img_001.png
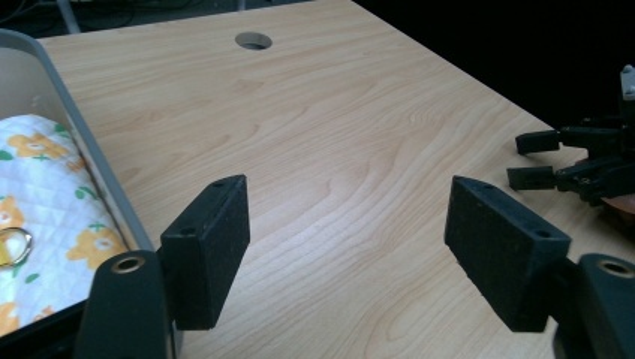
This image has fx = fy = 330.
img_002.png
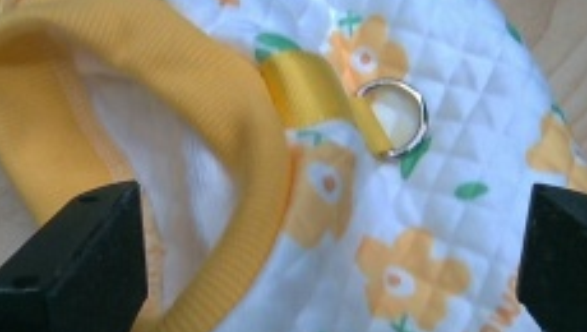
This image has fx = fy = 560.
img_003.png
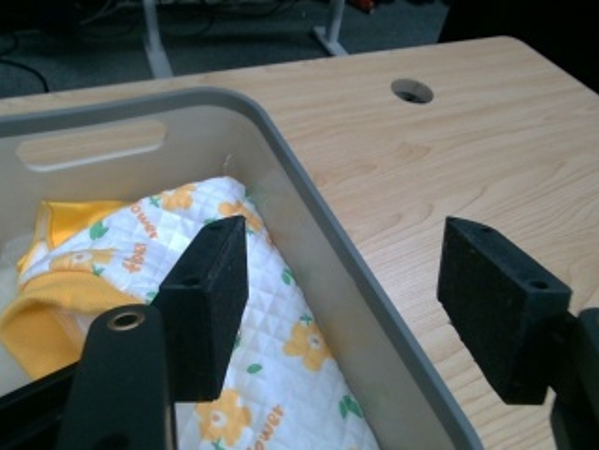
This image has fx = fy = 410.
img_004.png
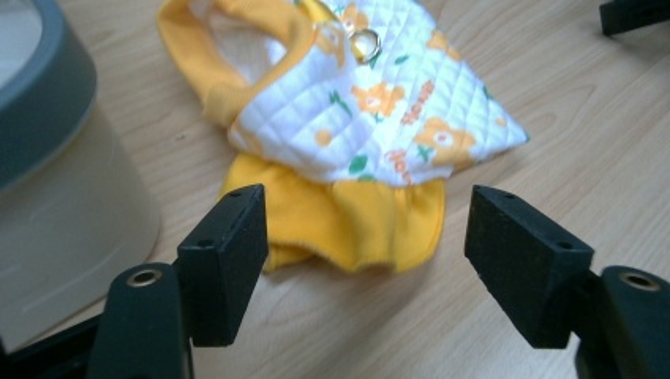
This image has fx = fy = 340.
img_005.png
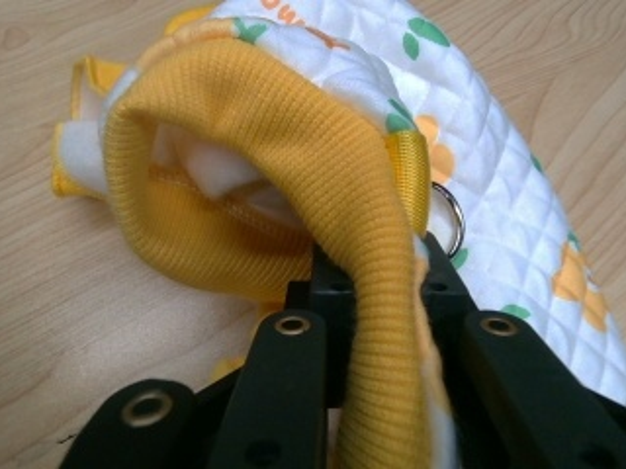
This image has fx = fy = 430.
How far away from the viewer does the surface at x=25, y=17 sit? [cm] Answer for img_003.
149.8
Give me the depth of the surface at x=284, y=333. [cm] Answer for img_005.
7.2
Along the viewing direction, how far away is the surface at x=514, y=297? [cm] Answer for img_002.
12.9
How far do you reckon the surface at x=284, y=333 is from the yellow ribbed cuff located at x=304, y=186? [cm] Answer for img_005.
3.1
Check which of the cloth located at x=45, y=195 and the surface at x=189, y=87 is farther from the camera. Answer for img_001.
surface at x=189, y=87
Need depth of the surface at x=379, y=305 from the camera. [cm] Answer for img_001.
23.2
